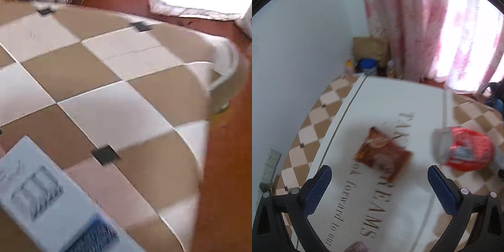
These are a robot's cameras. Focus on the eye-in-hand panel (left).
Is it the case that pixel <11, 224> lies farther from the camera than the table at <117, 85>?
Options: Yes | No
No
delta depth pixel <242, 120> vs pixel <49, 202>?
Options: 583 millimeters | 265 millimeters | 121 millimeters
583 millimeters
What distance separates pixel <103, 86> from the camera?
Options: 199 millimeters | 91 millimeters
199 millimeters
